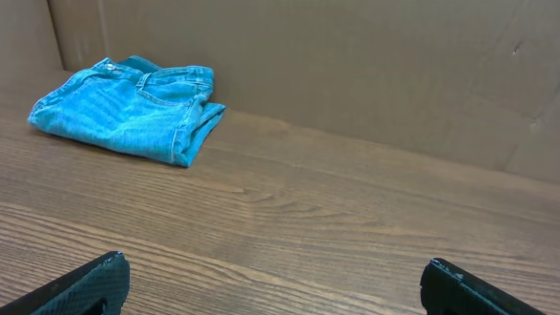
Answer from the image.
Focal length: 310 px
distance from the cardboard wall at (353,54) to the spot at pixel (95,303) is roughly fifty-four centimetres
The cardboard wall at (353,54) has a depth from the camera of fifty-four centimetres.
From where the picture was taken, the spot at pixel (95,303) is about eight centimetres away.
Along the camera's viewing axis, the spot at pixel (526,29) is forty-eight centimetres out.
